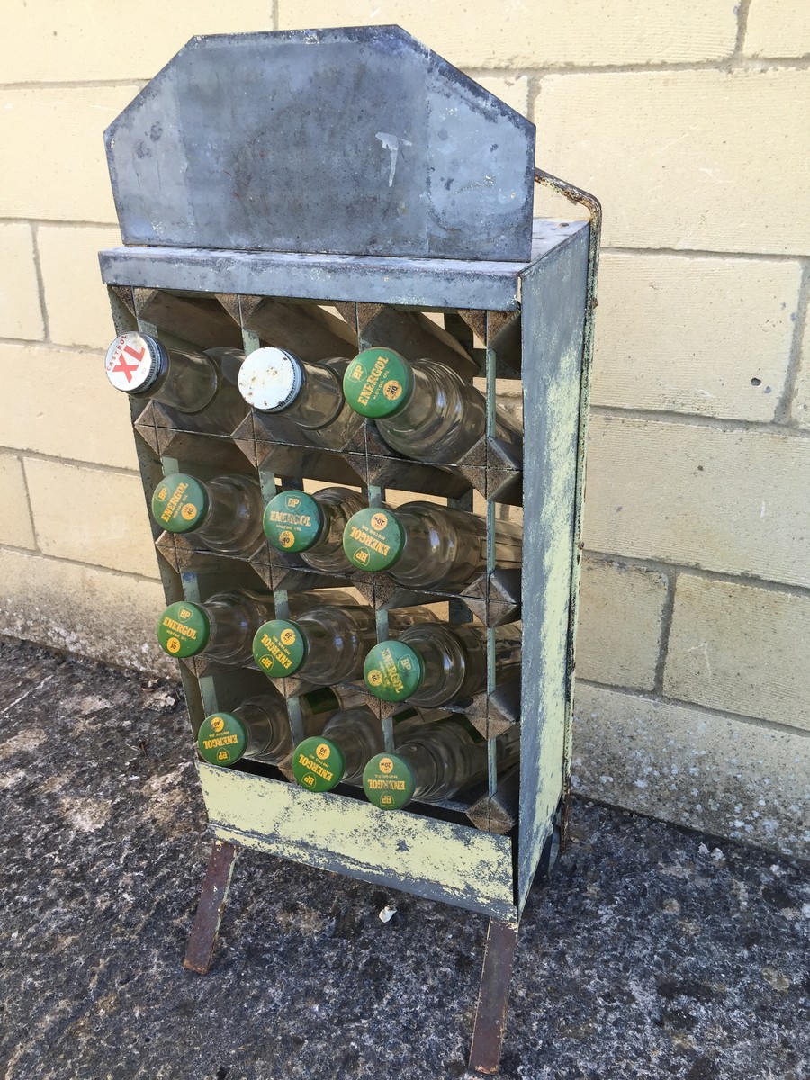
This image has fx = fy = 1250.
(1) For this image, determine the depth of the metal oil bottle crate.
Solution: 1.12 m
(2) Need the closer of the white bottle cap at x=270, y=379 and the spot at pixel x=257, y=778 to the camera.
Solution: the white bottle cap at x=270, y=379
(3) How far back from the lens is the green bottle cap at x=378, y=382?
Solution: 1.08 m
(4) Give the depth of the spot at pixel x=263, y=724 relative to the camera.
Solution: 1.41 m
(5) need distance the green bottle cap at x=378, y=382 to the spot at pixel x=263, y=724
Solution: 0.50 m
(6) How far does the white bottle cap at x=270, y=379 sit from the metal oil bottle crate at x=350, y=269?
Solution: 0.12 m
(7) Need depth of the spot at pixel x=722, y=215 from the camera.
Solution: 1.43 m
(8) What is the Euclidean distance between the spot at pixel x=722, y=215 and the spot at pixel x=257, y=778?
Solution: 0.83 m
